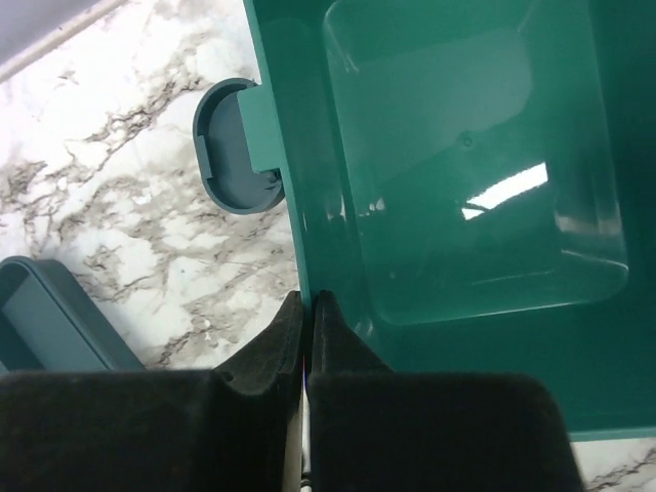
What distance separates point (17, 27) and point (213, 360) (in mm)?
277

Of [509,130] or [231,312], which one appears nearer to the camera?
[509,130]

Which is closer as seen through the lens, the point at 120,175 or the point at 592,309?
the point at 592,309

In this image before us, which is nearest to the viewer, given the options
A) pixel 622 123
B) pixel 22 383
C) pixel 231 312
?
pixel 22 383

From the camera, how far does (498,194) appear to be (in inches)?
8.63

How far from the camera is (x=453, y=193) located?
0.735ft

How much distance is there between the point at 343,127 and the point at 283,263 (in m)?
0.094

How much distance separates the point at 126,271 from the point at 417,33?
0.248 meters

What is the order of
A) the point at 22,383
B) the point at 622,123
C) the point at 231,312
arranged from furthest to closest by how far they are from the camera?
the point at 231,312 > the point at 622,123 > the point at 22,383

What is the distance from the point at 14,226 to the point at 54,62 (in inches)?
5.12

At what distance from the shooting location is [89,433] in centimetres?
3.1

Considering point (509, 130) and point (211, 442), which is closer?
point (211, 442)

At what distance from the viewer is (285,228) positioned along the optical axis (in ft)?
0.856

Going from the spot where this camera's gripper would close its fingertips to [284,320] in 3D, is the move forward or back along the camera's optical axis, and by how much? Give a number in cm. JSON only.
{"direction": "back", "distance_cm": 3.7}

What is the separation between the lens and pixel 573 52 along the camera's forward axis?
0.669ft

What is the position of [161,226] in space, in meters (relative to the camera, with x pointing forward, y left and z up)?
(0.282, 0.119, 0.016)

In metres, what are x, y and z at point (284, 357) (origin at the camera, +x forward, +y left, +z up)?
(0.086, 0.010, -0.023)

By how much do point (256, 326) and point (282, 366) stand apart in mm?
196

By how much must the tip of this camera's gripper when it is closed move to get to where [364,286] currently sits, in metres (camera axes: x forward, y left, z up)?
(0.090, -0.026, -0.003)

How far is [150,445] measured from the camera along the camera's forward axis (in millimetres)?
30

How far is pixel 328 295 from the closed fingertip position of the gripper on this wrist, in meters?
0.012

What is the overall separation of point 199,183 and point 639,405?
0.856 feet

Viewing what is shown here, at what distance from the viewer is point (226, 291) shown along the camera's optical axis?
0.900 ft

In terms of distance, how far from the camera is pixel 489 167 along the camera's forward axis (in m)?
0.218

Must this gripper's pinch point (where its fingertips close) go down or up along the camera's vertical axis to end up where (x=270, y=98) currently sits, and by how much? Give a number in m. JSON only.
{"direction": "up", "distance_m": 0.069}

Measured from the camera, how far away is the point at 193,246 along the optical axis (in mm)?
278

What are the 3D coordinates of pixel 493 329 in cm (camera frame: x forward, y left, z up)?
(21.5, -8.7, -4.4)
